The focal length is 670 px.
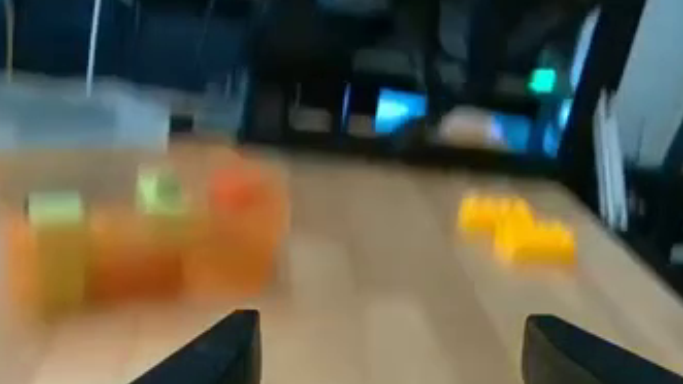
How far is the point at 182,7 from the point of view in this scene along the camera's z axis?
3.758ft

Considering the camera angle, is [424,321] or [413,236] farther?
[413,236]

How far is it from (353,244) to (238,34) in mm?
680

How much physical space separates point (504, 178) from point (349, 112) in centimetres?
36.0

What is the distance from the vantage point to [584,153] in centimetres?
79.1

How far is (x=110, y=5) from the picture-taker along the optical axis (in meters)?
1.14

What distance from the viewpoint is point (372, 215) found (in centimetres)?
63.0

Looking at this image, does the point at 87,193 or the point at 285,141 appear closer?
the point at 87,193

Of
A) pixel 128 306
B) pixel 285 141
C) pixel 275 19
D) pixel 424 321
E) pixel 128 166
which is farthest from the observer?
pixel 285 141

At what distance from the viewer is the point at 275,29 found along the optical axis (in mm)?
701

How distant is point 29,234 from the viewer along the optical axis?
379 millimetres

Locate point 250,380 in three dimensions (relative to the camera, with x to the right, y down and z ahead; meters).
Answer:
(-0.013, 0.026, 0.091)

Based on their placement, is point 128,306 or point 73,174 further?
point 73,174

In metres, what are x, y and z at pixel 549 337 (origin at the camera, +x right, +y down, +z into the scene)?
(0.030, 0.021, 0.096)

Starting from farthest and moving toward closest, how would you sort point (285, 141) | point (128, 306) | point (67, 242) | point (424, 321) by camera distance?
1. point (285, 141)
2. point (424, 321)
3. point (128, 306)
4. point (67, 242)

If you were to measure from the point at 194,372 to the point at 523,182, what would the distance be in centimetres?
75.1

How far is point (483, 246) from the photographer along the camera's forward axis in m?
0.60

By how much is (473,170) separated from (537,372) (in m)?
0.71

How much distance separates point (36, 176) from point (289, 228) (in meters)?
0.21

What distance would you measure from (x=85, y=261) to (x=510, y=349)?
0.28 m

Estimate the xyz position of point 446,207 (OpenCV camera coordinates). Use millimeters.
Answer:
(105, 16, 678)

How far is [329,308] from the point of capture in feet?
1.50

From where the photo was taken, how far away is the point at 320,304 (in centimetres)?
46.3
